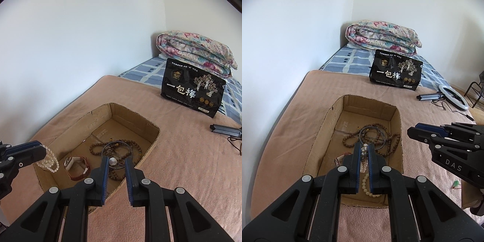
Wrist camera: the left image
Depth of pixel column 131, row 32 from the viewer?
~22.5in
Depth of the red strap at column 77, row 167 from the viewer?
~9.5in
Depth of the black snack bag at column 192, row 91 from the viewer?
~13.3in
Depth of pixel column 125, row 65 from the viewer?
~26.0in
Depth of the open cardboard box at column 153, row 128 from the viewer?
~9.7in
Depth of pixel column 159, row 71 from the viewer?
~26.1in
